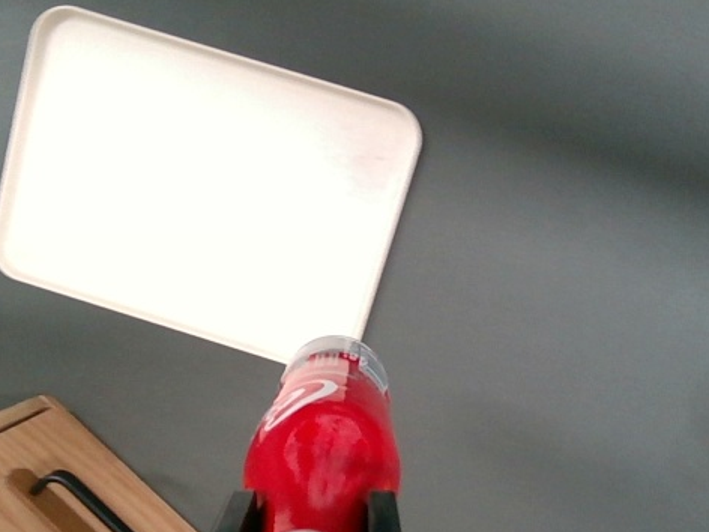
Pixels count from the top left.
[request] Locate the bottle and estimate the distance from the camera (centimetres).
[reply] (323, 454), 16.0 cm
[request] Point to the cream-white tray, then give the depth in centimetres.
[reply] (191, 182), 56.2 cm
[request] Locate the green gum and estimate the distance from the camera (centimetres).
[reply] Green gum not found.
